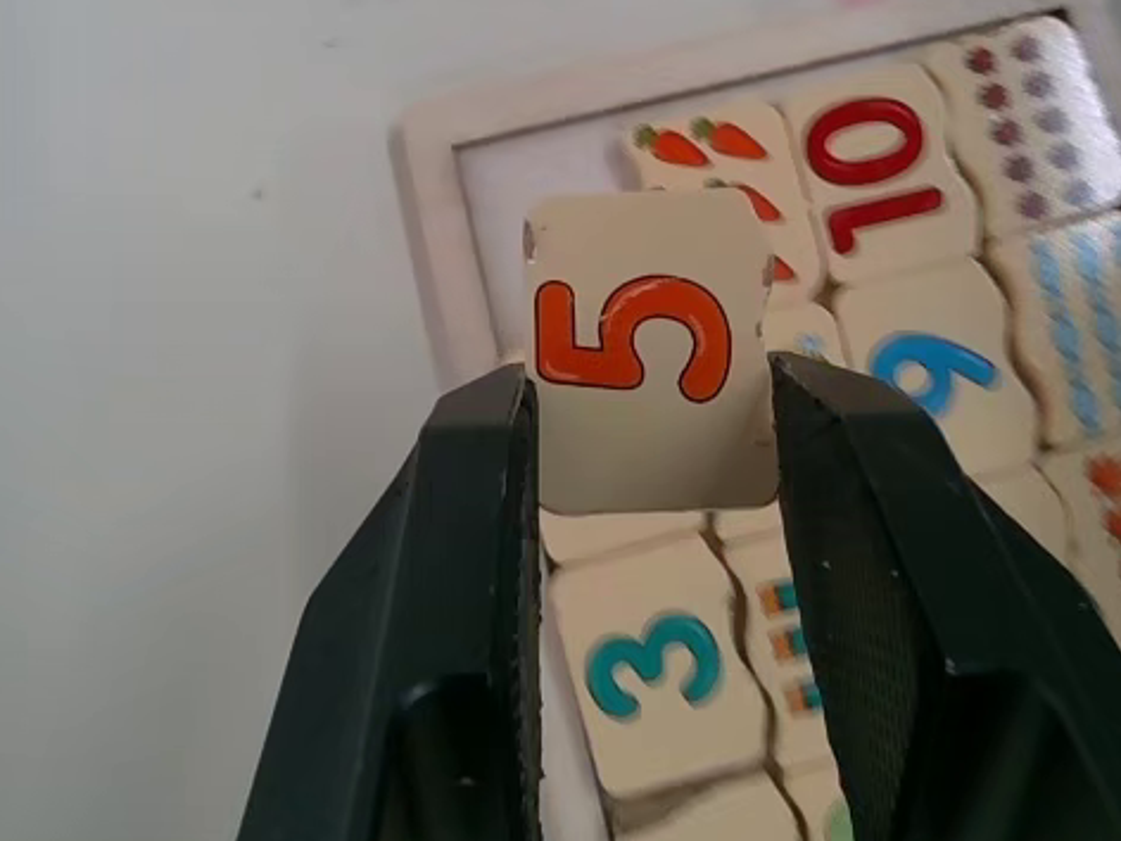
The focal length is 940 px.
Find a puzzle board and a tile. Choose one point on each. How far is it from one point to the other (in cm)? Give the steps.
Puzzle board: at (1043, 321), depth ≈ 15.5 cm
Tile: at (673, 713), depth ≈ 14.6 cm
Difference in the image plane ≈ 8.8 cm
Depth difference = 15.5 − 14.6 = 0.9 cm
Distance = √(difference in the image plane² + depth difference²) = √(8.8² + 0.9²) = 8.8 cm
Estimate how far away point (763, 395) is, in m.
0.097
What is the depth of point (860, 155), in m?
0.160
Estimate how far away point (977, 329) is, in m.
0.155
